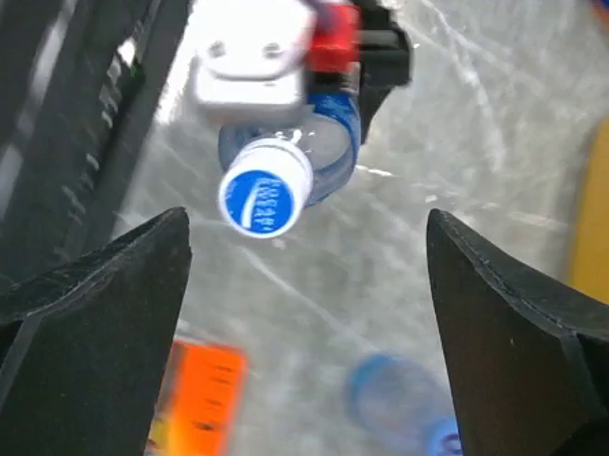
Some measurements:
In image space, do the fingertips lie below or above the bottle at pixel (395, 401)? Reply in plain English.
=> In the image, the fingertips are above the bottle at pixel (395, 401).
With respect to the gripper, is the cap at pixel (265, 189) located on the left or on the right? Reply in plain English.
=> Confirmed: left.
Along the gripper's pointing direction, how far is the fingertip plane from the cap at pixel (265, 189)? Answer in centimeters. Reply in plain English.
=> 2.8 centimeters or so.
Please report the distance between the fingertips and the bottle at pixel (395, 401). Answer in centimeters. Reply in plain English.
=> It's 28.2 centimeters.
